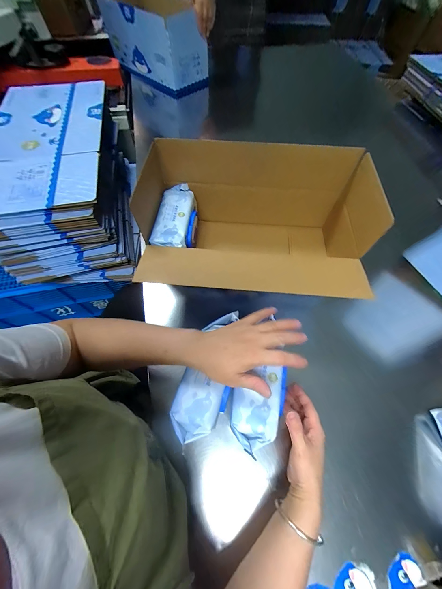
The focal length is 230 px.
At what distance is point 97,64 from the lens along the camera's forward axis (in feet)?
3.708

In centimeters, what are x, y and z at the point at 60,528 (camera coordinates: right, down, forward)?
(-11.6, 16.9, 16.3)

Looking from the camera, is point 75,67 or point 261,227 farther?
point 75,67

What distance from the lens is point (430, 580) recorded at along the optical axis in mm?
327

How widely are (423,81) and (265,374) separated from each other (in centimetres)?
132.4

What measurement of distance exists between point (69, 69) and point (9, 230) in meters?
0.966

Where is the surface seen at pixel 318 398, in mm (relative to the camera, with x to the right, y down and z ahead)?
(364, 387, 838)

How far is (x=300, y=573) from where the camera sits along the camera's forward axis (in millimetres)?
260

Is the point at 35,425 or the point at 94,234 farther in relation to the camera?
the point at 94,234

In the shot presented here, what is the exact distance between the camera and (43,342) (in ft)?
0.919

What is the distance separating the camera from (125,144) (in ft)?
3.326

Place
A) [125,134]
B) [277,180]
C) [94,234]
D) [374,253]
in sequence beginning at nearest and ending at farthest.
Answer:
[277,180]
[94,234]
[125,134]
[374,253]

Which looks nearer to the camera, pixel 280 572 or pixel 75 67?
pixel 280 572

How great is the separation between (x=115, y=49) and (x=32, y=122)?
2.768 ft

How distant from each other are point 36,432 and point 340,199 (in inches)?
24.89

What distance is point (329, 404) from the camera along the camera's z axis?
81.7 centimetres

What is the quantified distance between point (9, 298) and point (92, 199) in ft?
2.182

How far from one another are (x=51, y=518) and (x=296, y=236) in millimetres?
643

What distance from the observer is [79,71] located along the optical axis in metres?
1.097

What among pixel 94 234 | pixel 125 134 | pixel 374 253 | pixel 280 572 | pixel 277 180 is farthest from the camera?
pixel 374 253

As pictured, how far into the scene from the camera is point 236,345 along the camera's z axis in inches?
11.90

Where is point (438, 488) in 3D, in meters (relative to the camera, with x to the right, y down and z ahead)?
(0.399, 0.356, 0.413)

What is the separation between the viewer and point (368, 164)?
0.429 m
